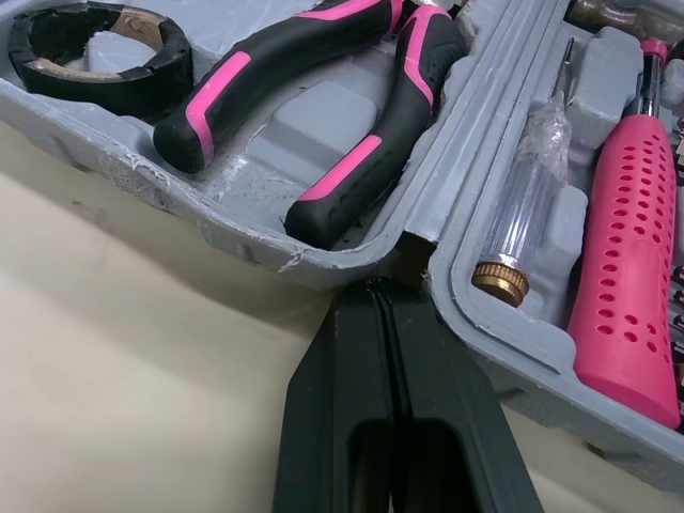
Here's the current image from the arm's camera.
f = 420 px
Question: Give me the range from the camera to the spot at pixel column 49, row 341.
Answer: ~91 millimeters

Question: Next, the distance between the spot at pixel column 68, row 231 and the black tape roll at column 102, row 44.
Answer: ~50 millimeters

Question: Estimate depth: the spot at pixel column 43, row 51.
Answer: ~103 millimeters

Question: Which is at less depth: the spot at pixel column 187, row 437 or the black tape roll at column 102, row 44?
Answer: The spot at pixel column 187, row 437

Question: In terms of depth, which comes first from the camera: the spot at pixel column 68, row 231 or the spot at pixel column 483, row 321?
Answer: The spot at pixel column 483, row 321

Question: Please report the distance between the lens and the spot at pixel column 317, row 220.
Answer: ~85 millimeters

Question: Please tell me the depth of the spot at pixel column 249, row 88 as seen from the camera.
Answer: ~102 millimeters

